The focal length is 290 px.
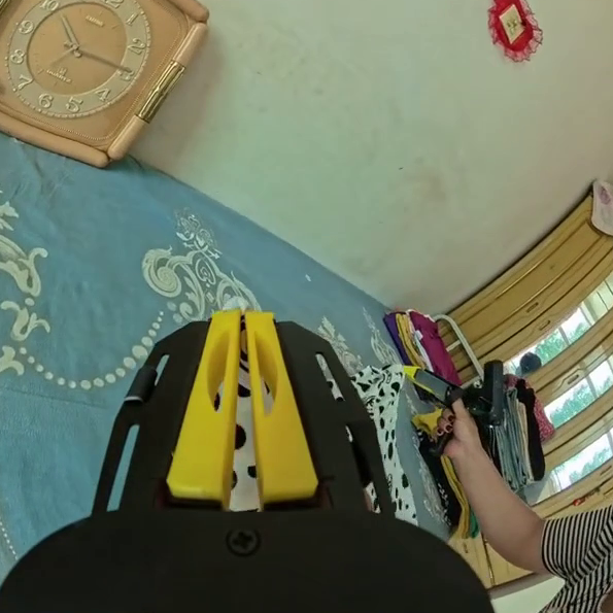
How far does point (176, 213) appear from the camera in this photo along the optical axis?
17.41 inches

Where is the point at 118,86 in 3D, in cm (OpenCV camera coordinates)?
(-26.4, -35.0, 30.3)

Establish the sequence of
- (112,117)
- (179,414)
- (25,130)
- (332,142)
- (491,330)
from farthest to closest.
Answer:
(491,330)
(332,142)
(112,117)
(25,130)
(179,414)

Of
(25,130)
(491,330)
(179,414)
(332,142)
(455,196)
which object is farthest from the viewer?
(491,330)

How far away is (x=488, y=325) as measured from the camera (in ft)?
4.828

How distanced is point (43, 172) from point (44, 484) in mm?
381

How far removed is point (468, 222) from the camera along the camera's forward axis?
102.6cm

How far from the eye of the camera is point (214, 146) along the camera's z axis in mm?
508

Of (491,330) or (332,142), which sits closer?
(332,142)

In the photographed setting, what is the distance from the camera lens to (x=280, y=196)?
2.174 feet

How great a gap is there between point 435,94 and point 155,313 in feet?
2.561

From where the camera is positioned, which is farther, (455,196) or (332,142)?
(455,196)

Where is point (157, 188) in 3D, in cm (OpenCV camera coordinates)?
(-25.7, -21.7, 44.3)

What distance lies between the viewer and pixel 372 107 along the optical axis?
561 mm

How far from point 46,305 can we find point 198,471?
0.824 feet

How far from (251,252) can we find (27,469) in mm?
510

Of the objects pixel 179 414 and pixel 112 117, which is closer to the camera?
pixel 179 414

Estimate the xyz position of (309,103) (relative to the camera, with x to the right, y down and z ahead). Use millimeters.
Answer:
(25, -411, 510)

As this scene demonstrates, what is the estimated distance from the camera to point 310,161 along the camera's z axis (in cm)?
61.9

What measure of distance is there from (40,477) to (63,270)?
203 millimetres

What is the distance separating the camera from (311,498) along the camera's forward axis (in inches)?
2.39

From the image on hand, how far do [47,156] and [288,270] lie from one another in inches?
20.60

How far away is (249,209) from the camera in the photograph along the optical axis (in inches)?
25.89
